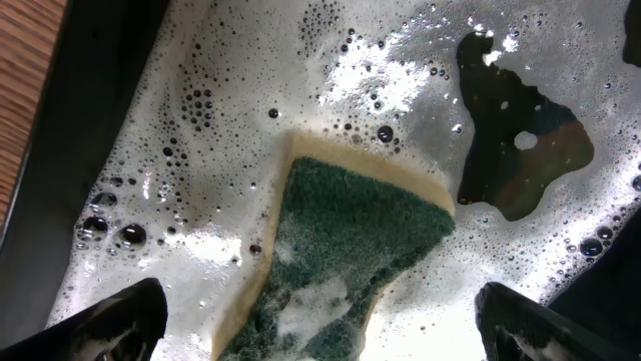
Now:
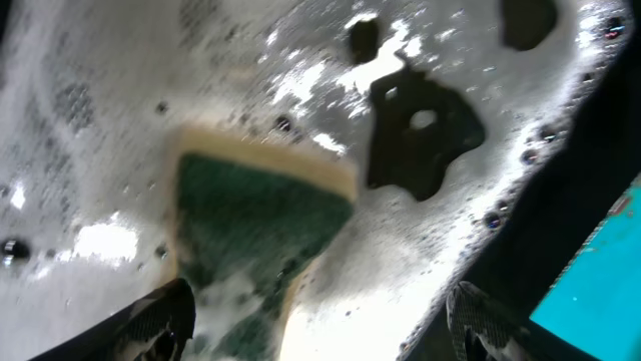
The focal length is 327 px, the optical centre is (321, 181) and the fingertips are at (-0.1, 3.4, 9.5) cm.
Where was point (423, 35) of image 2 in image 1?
[536, 50]
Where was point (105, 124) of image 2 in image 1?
[221, 127]
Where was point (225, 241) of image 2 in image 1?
[327, 244]
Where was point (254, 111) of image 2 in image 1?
[357, 121]
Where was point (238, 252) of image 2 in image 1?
[338, 256]
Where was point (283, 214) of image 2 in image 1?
[385, 223]
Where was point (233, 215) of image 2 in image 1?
[338, 220]
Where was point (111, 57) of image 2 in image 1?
[235, 65]
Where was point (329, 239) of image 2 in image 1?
[423, 251]
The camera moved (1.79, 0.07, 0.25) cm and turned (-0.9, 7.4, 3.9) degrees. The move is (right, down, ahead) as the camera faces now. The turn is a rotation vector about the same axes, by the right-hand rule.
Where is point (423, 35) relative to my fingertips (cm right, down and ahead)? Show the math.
In image 1: (536, 50)
Lens distortion: small
With the camera's turn undone = (536, 50) rotated by (0.9, -7.4, -3.9) degrees = (472, 41)
Disparity in x = 472 - 423 = 49 px
Pixels from centre = 472 - 321 = 151 px
Depth = (focal length * move right - pixels from centre * move ahead) / disparity = (327 * 1.79 - 151 * 0.25) / 49 = (585.33 - 37.75) / 49 = 547.58 / 49 = 11.2 cm
Right of the camera = (x - centre x) * depth / focal length = (423 - 321) * 11.2 / 327 = 3.5 cm
Down from the camera = (y - centre y) * depth / focal length = (35 - 181) * 11.2 / 327 = -5.0 cm
From the fingertips = (right, down, depth) - fingertips = (3.5, -5.0, 11.2) - (-0.1, 3.4, 9.5) = (3.6, -8.4, 1.7) cm
If I closed now, would that point be between the fingertips? no
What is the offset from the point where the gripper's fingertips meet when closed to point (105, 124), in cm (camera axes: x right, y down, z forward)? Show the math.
In image 1: (221, 127)
Lens distortion: small
With the camera's turn undone = (221, 127) rotated by (0.9, -7.4, -3.9) degrees = (168, 128)
Disparity in x = 168 - 105 = 63 px
Pixels from centre = 168 - 321 = -153 px
Depth = (focal length * move right - pixels from centre * move ahead) / disparity = (327 * 1.79 - (-153) * 0.25) / 63 = (585.33 - (-38.25)) / 63 = 623.58 / 63 = 9.9 cm
Right of the camera = (x - centre x) * depth / focal length = (105 - 321) * 9.9 / 327 = -6.5 cm
Down from the camera = (y - centre y) * depth / focal length = (124 - 181) * 9.9 / 327 = -1.7 cm
From the fingertips = (right, down, depth) - fingertips = (-6.5, -1.7, 9.9) - (-0.1, 3.4, 9.5) = (-6.4, -5.1, 0.4) cm
If I closed now, would that point be between the fingertips? no
